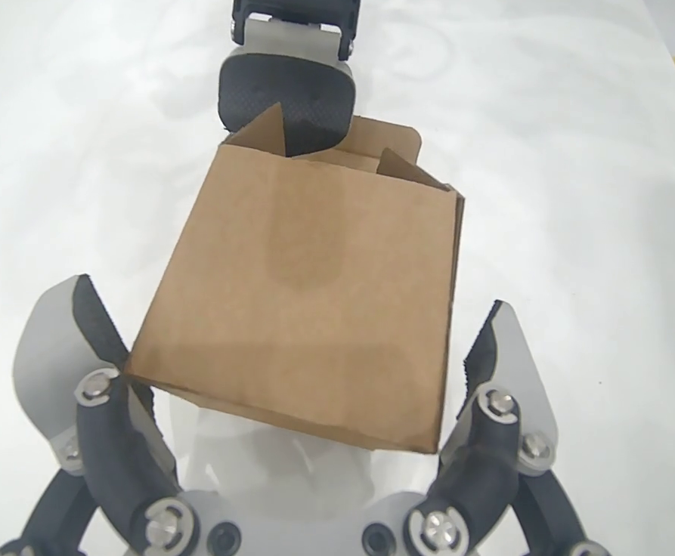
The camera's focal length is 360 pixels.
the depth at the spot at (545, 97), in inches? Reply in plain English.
In camera coordinates, the spot at (545, 97) has a depth of 10.7 in.
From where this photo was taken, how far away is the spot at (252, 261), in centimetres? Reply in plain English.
The distance from the camera to the spot at (252, 261) is 10.0 cm.
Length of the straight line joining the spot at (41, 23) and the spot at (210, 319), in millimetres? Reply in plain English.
A straight line from the spot at (41, 23) to the spot at (210, 319) would be 347 mm long.
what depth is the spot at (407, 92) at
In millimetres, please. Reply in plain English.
The spot at (407, 92) is at a depth of 259 mm.
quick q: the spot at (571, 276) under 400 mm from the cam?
yes
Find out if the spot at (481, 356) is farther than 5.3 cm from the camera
yes
